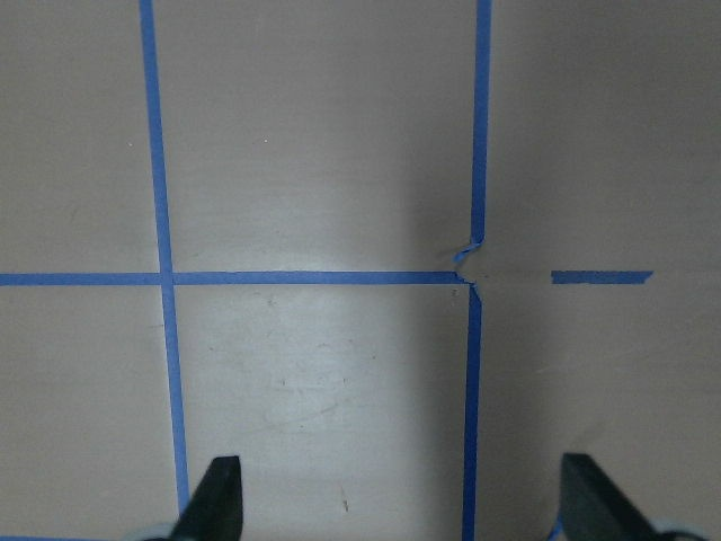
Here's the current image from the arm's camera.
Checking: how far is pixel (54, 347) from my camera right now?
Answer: 42.9 cm
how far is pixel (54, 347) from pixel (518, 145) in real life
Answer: 40.2 cm
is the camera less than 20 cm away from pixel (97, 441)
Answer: no
